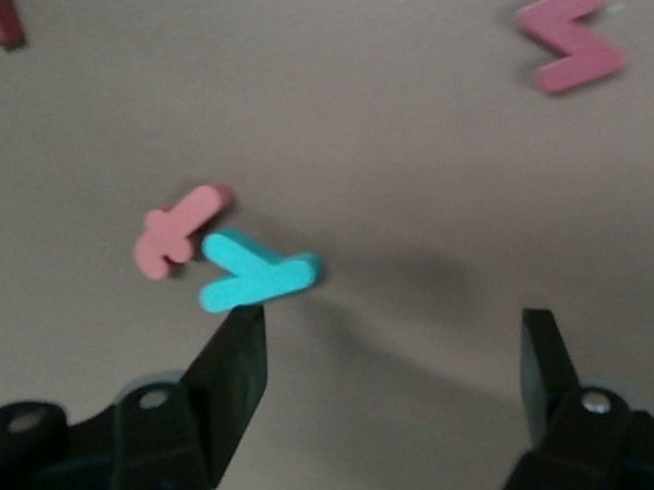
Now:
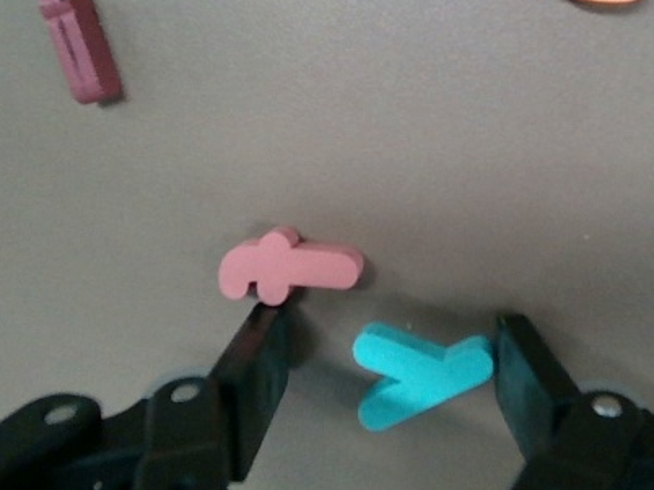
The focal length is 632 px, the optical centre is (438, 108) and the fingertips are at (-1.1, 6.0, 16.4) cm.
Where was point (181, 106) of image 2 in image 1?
[72, 51]
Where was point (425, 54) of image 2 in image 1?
[269, 10]
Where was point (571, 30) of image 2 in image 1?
out of view
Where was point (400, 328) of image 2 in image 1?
[245, 233]
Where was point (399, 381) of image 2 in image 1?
[238, 276]
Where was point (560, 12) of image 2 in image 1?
out of view
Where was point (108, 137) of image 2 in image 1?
[13, 77]
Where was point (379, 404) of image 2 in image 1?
[223, 295]
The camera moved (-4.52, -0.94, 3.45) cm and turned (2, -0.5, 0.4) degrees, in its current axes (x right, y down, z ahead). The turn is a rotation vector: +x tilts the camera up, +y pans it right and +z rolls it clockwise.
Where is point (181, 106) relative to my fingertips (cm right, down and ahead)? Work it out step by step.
In image 1: (72, 51)
Lens distortion: small
With the camera's turn undone = (72, 51) rotated by (-2, 0.5, -0.4) degrees = (80, 76)
Disparity in x = 80 - 181 = -101 px
Pixels from centre = 80 - 438 = -358 px
Depth = (focal length * move right - pixels from centre * move ahead) / disparity = (632 * (-4.52) - (-358) * 3.45) / (-101) = (-2856.64 - (-1235.1)) / (-101) = -1621.54 / (-101) = 16.1 cm
Right of the camera = (x - centre x) * depth / focal length = (181 - 438) * 16.1 / 632 = -6.5 cm
Down from the camera = (y - centre y) * depth / focal length = (106 - 108) * 16.1 / 632 = -0.1 cm
Offset = (right, down, depth) - fingertips = (-6.5, -0.1, 16.1) - (-1.1, 6.0, 16.4) = (-5.4, -6.1, -0.3) cm
If I closed now, would that point be between the fingertips? no
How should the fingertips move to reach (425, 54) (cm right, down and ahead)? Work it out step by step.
In image 1: (269, 10)
Lens distortion: small
With the camera's turn undone = (269, 10) rotated by (-2, 0.5, -0.4) degrees = (275, 34)
Disparity in x = 275 - 425 = -150 px
Pixels from centre = 275 - 438 = -163 px
Depth = (focal length * move right - pixels from centre * move ahead) / disparity = (632 * (-4.52) - (-163) * 3.45) / (-150) = (-2856.64 - (-562.35)) / (-150) = -2294.29 / (-150) = 15.3 cm
Right of the camera = (x - centre x) * depth / focal length = (425 - 438) * 15.3 / 632 = -0.3 cm
Down from the camera = (y - centre y) * depth / focal length = (54 - 108) * 15.3 / 632 = -1.3 cm
Offset = (right, down, depth) - fingertips = (-0.3, -1.3, 15.3) - (-1.1, 6.0, 16.4) = (0.8, -7.3, -1.1) cm
If I closed now, would that point be between the fingertips? no
